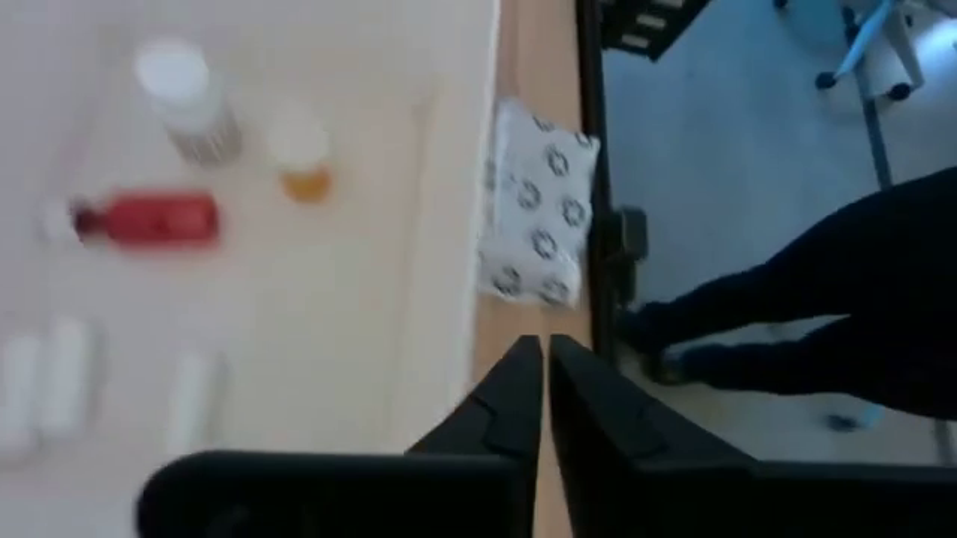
Prompt: Measure the white bottle at [184, 90] for me, longest side.
Response: about 0.093 metres

Prompt: camera to the white bottle at [184, 90] distance pls
Response: about 0.316 metres

Prompt: Looking at this photo, what's the depth of the round cap at [171, 62]?
Response: about 0.318 metres

Prompt: What does the white bottle at [184, 90] measure across?
Response: about 0.046 metres

Prompt: How far should the jaws open to grab the round cap at [171, 62]?
Response: about 0.041 metres

